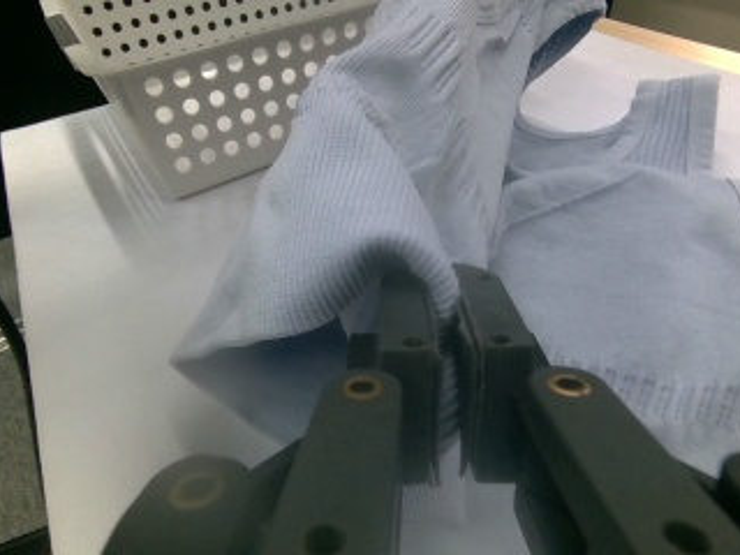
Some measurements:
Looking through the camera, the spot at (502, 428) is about 7.7cm away.
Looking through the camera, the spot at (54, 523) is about 17.6cm away.
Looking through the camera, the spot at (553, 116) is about 35.0cm away.
